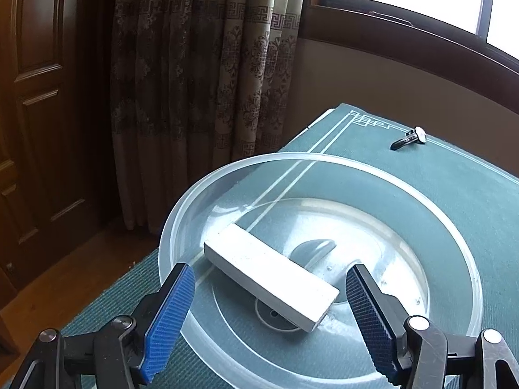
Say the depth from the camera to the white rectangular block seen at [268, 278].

Approximately 15.8 cm.

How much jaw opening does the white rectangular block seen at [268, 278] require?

Approximately 3.2 cm.

